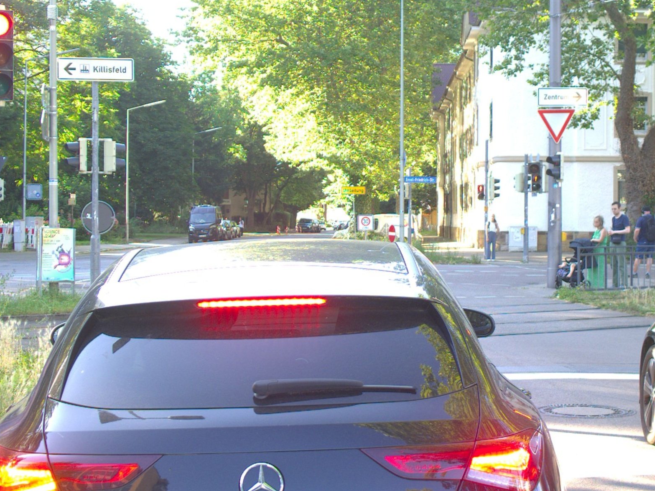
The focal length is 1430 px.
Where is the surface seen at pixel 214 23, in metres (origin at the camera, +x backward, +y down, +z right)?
(-67.04, -10.33, -5.29)

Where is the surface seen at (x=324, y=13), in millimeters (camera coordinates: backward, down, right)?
(-61504, -9916, -136)

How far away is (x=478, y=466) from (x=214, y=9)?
65.5m

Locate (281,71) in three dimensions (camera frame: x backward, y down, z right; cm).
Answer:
(-7485, -902, -238)

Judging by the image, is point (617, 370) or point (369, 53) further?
point (369, 53)

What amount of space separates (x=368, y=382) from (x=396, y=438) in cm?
19

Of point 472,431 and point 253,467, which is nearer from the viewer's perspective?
point 253,467

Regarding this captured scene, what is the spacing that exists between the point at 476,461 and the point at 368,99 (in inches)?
2370

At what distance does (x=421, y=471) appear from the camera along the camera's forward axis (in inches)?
142

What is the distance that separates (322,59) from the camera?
62.3 metres

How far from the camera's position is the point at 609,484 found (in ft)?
26.6

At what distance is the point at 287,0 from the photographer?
61.3 meters

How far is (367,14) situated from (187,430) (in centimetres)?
5999

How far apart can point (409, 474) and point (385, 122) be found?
2503 inches

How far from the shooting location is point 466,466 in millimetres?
3689

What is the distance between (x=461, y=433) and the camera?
12.6 ft

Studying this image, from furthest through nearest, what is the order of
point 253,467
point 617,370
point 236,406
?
point 617,370, point 236,406, point 253,467

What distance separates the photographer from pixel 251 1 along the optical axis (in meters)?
66.7

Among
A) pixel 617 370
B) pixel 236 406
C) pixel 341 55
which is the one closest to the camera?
pixel 236 406

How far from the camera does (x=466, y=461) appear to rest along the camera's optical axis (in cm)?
364

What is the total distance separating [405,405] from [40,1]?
205ft

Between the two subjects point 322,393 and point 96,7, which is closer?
point 322,393

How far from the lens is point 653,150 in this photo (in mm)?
46521
